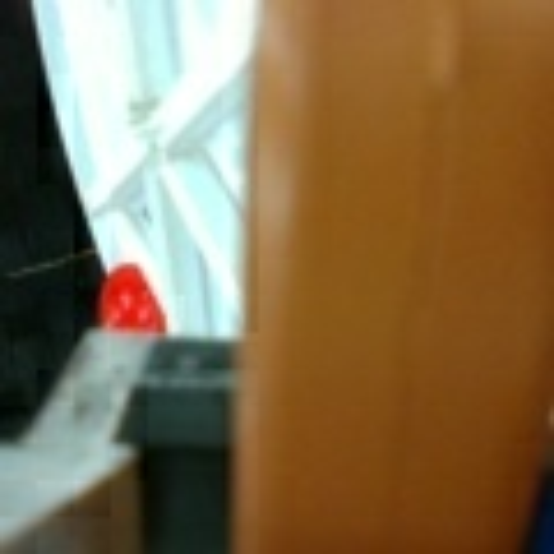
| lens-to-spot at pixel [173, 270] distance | 196mm. |
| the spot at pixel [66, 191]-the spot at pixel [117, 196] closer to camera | The spot at pixel [117, 196]. |
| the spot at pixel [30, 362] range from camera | 656mm. |
